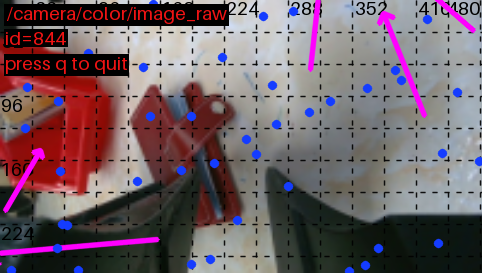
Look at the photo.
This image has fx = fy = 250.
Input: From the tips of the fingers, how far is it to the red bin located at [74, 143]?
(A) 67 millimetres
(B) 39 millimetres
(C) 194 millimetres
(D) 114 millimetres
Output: C
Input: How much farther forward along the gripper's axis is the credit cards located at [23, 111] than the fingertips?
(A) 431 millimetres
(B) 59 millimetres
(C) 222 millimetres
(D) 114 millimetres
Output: D
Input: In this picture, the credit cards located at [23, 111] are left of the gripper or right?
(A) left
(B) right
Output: A
